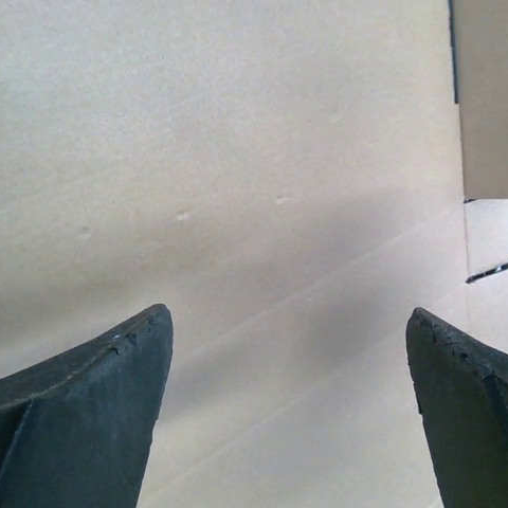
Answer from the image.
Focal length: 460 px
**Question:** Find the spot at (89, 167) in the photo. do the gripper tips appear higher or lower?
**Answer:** Lower

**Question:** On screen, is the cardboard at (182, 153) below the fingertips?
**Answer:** No

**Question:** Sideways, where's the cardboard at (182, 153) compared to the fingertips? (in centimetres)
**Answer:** Left 4.2 cm

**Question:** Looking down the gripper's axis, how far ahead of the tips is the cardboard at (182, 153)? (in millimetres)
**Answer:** 65 mm

